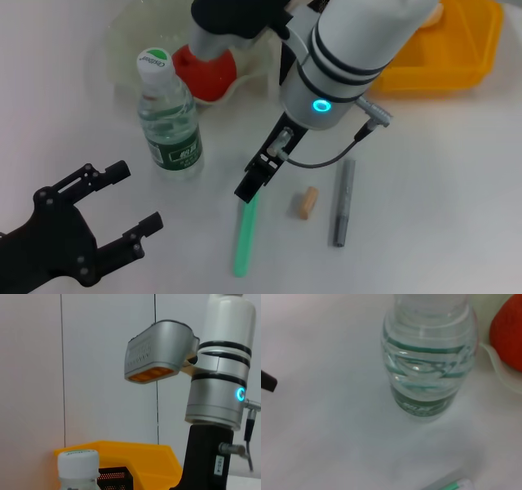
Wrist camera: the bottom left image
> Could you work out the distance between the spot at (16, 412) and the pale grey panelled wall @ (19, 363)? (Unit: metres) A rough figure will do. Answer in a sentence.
The distance of the spot at (16, 412) from the pale grey panelled wall @ (19, 363) is about 0.09 m.
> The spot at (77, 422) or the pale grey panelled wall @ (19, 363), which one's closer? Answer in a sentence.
In the comparison between the pale grey panelled wall @ (19, 363) and the spot at (77, 422), the closer to the camera is the pale grey panelled wall @ (19, 363).
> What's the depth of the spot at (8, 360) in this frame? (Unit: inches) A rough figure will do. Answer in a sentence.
The distance from the camera to the spot at (8, 360) is 22 in.
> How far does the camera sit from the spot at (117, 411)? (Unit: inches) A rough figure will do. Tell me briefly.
The spot at (117, 411) is at a depth of 33 in.
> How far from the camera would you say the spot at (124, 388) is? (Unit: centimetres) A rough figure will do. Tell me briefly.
The depth of the spot at (124, 388) is 87 cm.
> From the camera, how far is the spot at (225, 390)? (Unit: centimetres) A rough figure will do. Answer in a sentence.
The camera sees the spot at (225, 390) at a depth of 35 cm.
